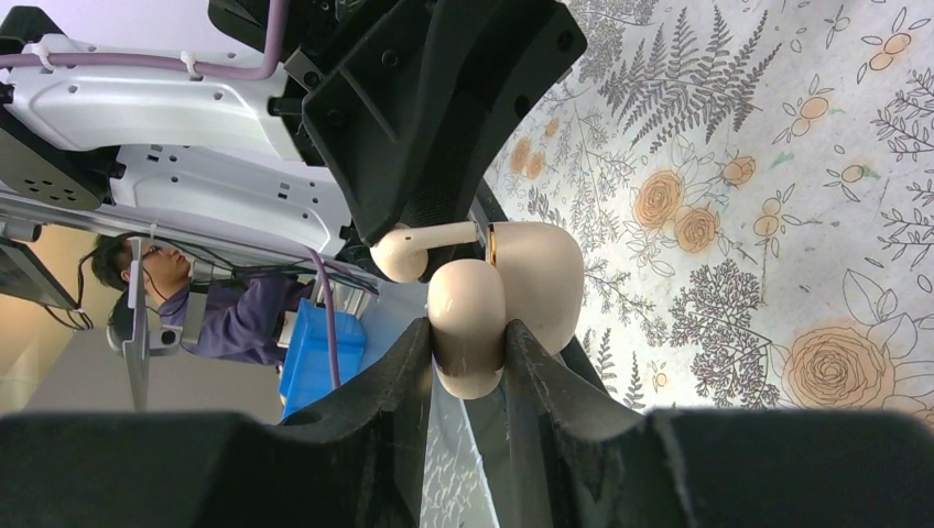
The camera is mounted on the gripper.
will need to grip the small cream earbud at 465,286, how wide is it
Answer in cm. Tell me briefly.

About 2.0 centimetres across.

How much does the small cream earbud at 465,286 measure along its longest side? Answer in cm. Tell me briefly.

I'd guess 4.1 centimetres.

